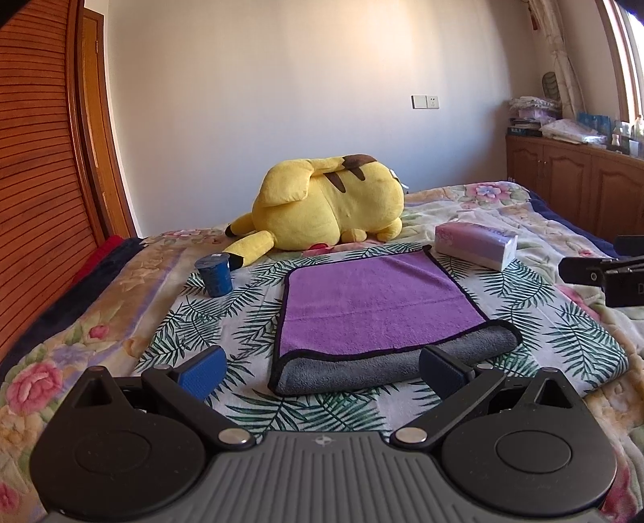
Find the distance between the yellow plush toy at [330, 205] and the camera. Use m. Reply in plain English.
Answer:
From the viewpoint of this photo, the yellow plush toy at [330, 205] is 0.687 meters away.
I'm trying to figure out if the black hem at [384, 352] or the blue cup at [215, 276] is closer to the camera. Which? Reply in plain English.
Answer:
The nearer to the camera, of the black hem at [384, 352] and the blue cup at [215, 276], is the black hem.
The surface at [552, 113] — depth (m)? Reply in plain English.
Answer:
The surface at [552, 113] sits 1.168 meters from the camera.
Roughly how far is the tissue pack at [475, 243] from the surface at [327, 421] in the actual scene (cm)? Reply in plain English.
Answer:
Measured in 3D, the distance from the tissue pack at [475, 243] to the surface at [327, 421] is 40.3 centimeters.
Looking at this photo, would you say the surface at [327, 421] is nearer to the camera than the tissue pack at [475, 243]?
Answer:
yes
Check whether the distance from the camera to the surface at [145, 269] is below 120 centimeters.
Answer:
yes
